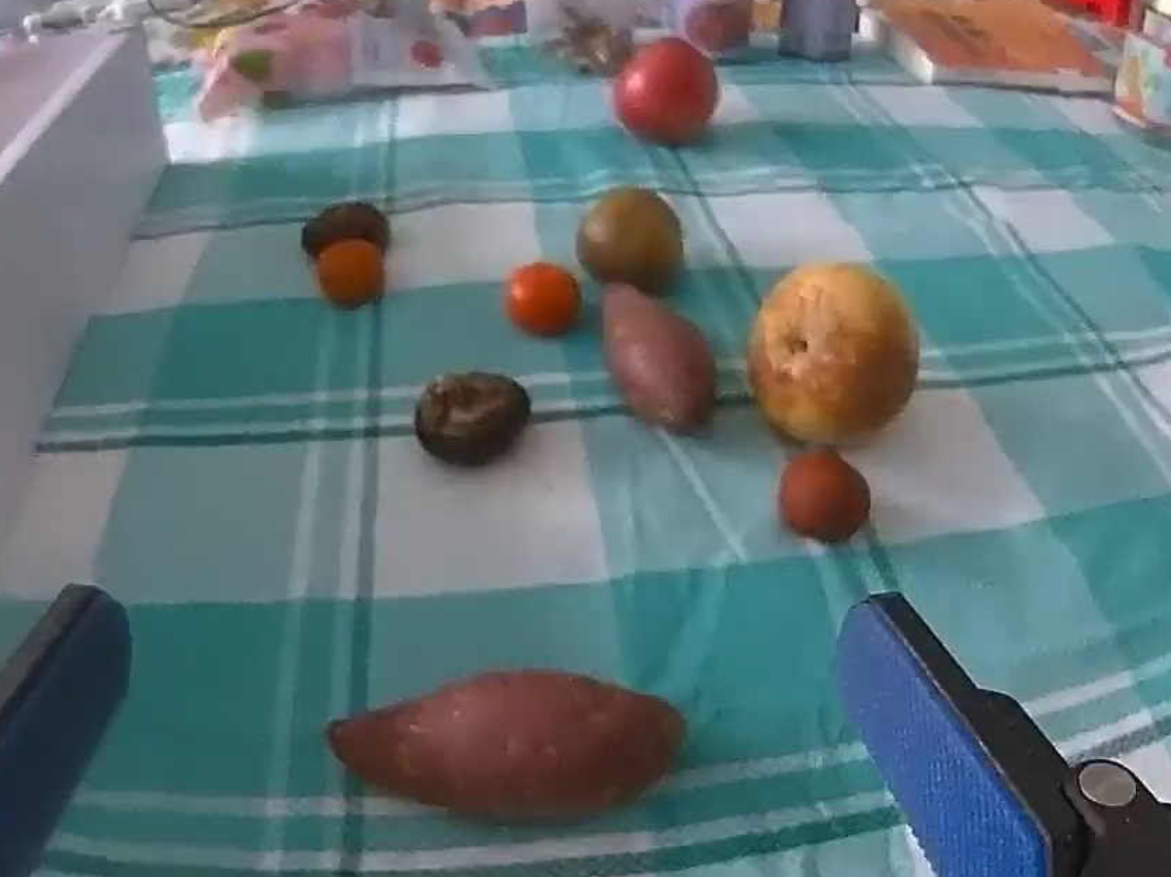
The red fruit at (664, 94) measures 6cm across.
